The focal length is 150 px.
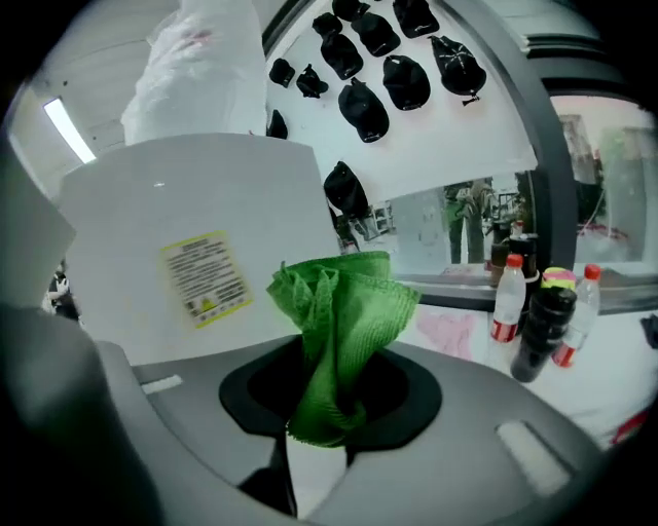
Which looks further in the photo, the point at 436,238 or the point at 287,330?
the point at 436,238

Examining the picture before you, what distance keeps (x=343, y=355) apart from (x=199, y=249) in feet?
0.412

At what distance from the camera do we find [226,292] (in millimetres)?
112

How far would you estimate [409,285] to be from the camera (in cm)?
57.4

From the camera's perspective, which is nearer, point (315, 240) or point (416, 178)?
point (315, 240)

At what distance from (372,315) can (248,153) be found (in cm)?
17.1

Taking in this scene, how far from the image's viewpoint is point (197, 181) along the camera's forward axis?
0.094m

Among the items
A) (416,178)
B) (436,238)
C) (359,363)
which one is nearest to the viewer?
(359,363)

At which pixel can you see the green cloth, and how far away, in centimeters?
(343,308), 8.3 centimeters

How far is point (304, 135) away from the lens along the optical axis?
68.2 cm

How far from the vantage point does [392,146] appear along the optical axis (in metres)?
0.441

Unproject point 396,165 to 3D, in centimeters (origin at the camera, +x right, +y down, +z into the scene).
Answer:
(22.1, -32.0, 46.2)

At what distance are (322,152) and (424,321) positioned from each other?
31.57 inches

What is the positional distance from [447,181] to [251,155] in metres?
0.512

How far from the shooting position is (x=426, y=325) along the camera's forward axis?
0.383m

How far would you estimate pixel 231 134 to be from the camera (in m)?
0.107

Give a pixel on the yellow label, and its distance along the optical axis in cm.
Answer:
[204,273], 10.0 cm

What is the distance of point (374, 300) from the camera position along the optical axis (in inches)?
3.17

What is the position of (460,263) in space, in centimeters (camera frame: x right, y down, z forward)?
(47.4, 1.6, 47.7)
